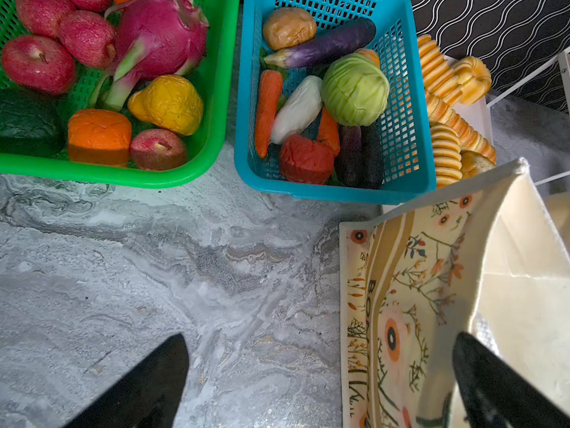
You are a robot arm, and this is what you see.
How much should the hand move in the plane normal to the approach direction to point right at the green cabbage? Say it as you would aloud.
Five centimetres to the right, then four centimetres up
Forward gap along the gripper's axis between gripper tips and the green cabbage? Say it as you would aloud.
Thirty-two centimetres
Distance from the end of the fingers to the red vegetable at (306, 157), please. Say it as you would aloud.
Twenty-eight centimetres
